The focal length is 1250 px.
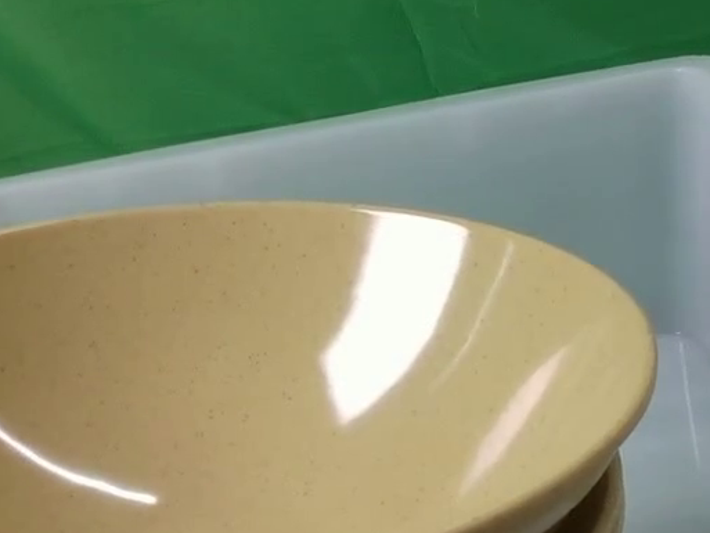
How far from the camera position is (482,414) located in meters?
0.34

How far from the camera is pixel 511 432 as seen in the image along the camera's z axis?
1.065ft

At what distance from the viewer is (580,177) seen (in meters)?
0.67

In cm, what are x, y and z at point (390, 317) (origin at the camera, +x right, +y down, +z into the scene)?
(1.1, 1.6, 38.4)

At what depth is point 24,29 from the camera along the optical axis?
0.79 meters

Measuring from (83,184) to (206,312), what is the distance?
32.3 centimetres

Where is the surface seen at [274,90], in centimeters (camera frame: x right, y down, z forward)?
(-4.8, -10.7, 78.1)

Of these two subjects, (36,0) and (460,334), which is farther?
(36,0)

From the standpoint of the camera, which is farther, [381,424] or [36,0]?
[36,0]

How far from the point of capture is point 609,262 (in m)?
0.69

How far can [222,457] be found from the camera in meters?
0.38

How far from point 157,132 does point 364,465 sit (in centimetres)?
48.2

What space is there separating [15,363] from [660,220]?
15.95 inches

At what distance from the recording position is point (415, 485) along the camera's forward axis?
34.3cm

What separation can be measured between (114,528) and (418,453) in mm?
89

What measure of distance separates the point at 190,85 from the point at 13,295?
1.380 feet

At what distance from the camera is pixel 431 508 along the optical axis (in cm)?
33.2

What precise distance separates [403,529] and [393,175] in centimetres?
37.1

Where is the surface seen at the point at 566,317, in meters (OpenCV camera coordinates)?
(0.056, 0.014, 0.330)

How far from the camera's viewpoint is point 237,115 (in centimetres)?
79.0
